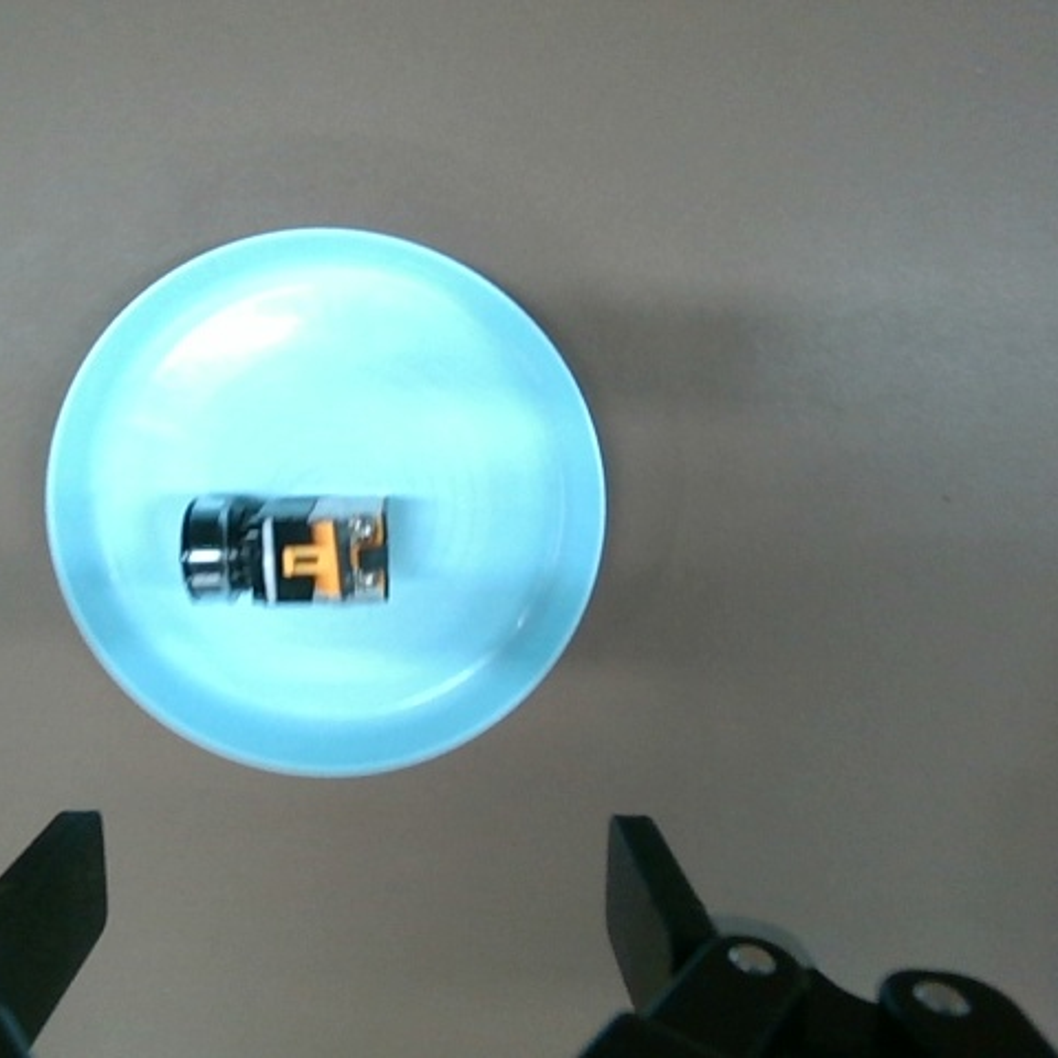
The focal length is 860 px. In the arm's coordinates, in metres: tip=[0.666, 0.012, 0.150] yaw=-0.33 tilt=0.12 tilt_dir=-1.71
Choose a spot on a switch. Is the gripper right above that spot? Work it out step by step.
Switch: at (292, 554)
Going straight down, the gripper lands at: (372, 627)
Gap right in the picture ≈ -0.023 m
Gap up in the picture ≈ 0.034 m
Picture right, in the arm's axes = (cos(yaw), sin(yaw)) = (cos(-0.33), sin(-0.33)) = (0.946, -0.324)
Picture up, in the arm's axes = (-sin(yaw), cos(yaw)) = (0.324, 0.946)
Move = gap right × picture right + gap up × picture up = -0.023 × (0.946, -0.324) + 0.034 × (0.324, 0.946) = (-0.011, 0.040) m
Target = tip + move = (0.666, 0.012) + (-0.011, 0.040) = (0.655, 0.052) m
Distance to move = √((-0.011)² + 0.040²) = 0.041 m
Lined up (within 0.02 m)? 0.041 ≥ 0.02, so no
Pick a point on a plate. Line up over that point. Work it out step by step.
Plate: at (338, 331)
Going straight down, the gripper lands at: (372, 627)
Gap right in the picture ≈ -0.008 m
Gap up in the picture ≈ 0.104 m
Picture right, in the arm's axes = (cos(yaw), sin(yaw)) = (cos(-0.33), sin(-0.33)) = (0.946, -0.324)
Picture up, in the arm's axes = (-sin(yaw), cos(yaw)) = (0.324, 0.946)
Move = gap right × picture right + gap up × picture up = -0.008 × (0.946, -0.324) + 0.104 × (0.324, 0.946) = (0.026, 0.101) m
Target = tip + move = (0.666, 0.012) + (0.026, 0.101) = (0.692, 0.113) m
Distance to move = √(0.026² + 0.101²) = 0.104 m
Lined up before the move (within 0.02 m)? 0.104 ≥ 0.02, so no
